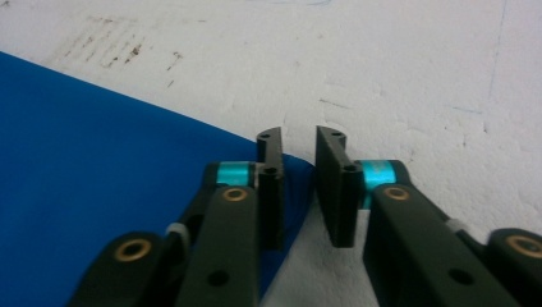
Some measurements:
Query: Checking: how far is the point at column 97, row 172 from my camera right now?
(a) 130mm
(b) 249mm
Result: (a) 130mm
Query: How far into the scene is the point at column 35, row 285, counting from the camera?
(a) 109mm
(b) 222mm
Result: (a) 109mm
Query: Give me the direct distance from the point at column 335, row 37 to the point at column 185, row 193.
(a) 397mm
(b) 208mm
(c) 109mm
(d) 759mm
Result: (c) 109mm
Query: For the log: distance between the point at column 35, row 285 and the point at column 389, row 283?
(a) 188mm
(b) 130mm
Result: (b) 130mm
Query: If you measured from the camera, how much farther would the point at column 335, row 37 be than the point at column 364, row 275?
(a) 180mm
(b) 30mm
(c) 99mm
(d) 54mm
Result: (d) 54mm
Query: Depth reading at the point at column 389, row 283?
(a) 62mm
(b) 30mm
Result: (a) 62mm
